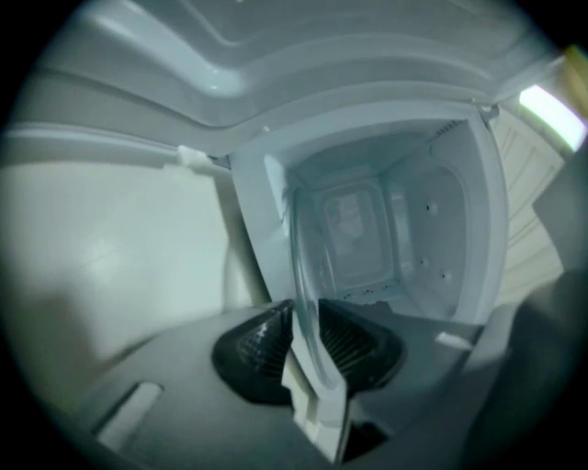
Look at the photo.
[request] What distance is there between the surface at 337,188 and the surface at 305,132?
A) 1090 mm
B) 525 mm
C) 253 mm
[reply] C
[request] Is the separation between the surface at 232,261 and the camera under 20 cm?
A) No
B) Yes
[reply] B
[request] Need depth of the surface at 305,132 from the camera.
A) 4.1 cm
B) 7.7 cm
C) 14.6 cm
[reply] B
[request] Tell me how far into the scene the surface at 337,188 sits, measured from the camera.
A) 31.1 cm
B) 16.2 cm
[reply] A
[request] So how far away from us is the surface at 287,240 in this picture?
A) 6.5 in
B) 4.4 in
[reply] B
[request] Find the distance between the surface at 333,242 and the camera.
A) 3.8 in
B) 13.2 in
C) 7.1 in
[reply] B
